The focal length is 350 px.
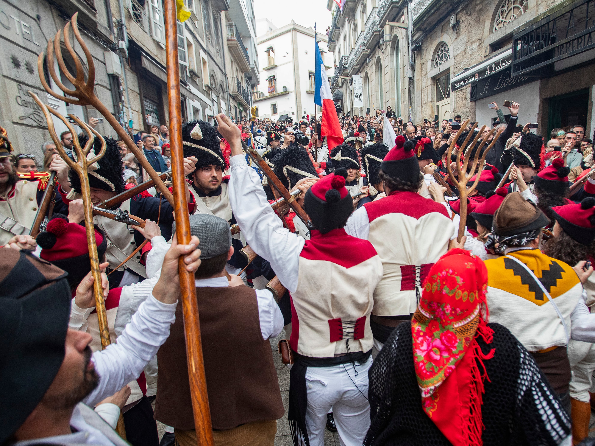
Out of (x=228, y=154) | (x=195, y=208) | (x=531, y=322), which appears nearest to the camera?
(x=531, y=322)

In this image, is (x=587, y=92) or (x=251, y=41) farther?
(x=251, y=41)

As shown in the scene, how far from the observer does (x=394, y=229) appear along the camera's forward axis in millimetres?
2428

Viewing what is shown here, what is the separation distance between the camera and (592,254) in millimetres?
2255

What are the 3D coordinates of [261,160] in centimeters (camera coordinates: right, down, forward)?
(-27, -49, 277)

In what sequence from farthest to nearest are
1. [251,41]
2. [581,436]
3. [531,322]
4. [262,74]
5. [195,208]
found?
[262,74] > [251,41] > [195,208] > [581,436] > [531,322]

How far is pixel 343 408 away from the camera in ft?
7.00

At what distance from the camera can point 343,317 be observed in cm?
198

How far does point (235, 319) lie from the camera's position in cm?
175

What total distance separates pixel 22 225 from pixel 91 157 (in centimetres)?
89

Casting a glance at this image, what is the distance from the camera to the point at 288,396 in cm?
259

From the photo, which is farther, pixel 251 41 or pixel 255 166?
pixel 251 41

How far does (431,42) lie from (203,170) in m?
17.0

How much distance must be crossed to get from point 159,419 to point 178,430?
13 centimetres

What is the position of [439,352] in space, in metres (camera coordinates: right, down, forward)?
(0.58, 0.53, 1.37)

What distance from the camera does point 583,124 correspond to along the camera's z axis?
926cm

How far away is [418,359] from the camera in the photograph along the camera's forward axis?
1405 mm

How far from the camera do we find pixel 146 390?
2601 mm

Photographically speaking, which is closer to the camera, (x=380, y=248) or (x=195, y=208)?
(x=380, y=248)

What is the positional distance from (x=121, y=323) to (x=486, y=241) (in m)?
2.41

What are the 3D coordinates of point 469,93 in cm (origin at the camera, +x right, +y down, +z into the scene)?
(694, -518, 1357)

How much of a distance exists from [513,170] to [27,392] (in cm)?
385

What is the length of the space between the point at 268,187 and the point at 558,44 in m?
8.82
